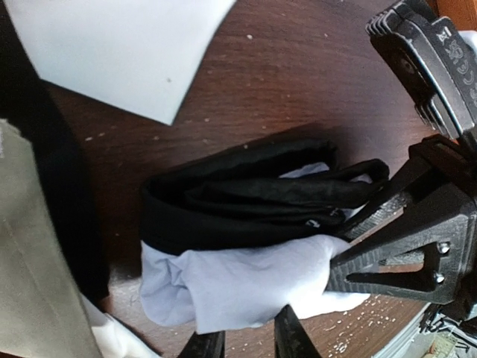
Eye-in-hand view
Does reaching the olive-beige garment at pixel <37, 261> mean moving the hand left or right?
left
